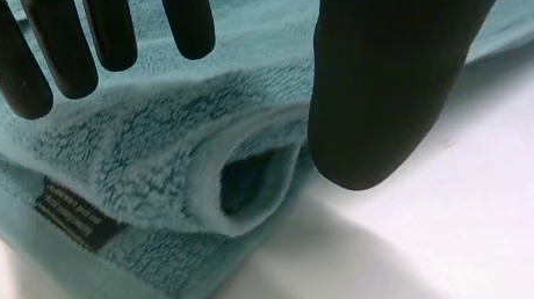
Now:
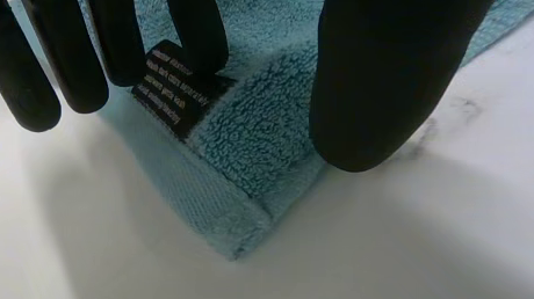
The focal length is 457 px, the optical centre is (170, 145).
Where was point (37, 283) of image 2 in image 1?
out of view
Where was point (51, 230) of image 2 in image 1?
out of view
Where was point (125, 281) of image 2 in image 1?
out of view
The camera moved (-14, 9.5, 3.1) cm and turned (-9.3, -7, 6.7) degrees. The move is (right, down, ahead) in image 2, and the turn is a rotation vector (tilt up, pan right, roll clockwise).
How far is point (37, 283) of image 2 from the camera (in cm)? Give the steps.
Match in image 1: out of view, so can't triangulate
Estimated depth ~ 14.8 cm
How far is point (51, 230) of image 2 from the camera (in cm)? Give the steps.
Match in image 1: out of view, so can't triangulate
Estimated depth ~ 16.4 cm
